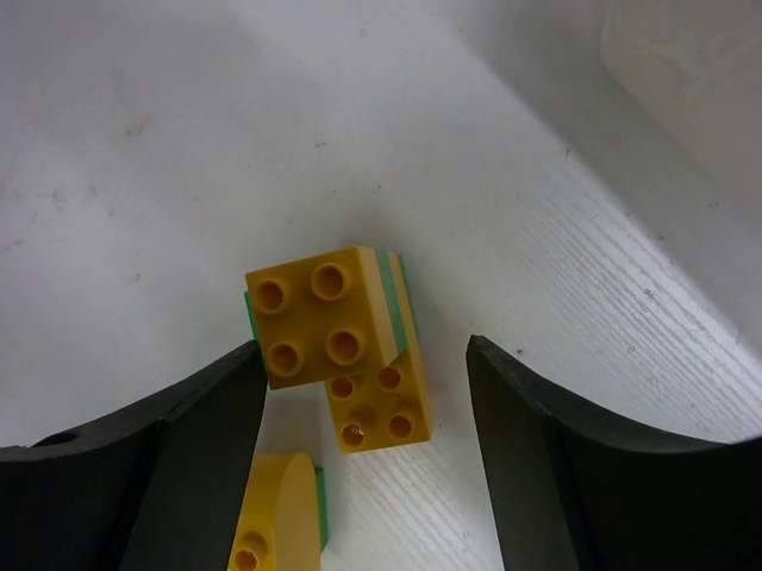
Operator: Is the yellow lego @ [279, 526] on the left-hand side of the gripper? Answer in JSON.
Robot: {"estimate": true}
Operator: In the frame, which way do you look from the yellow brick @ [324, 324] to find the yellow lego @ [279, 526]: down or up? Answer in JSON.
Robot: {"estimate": "down"}
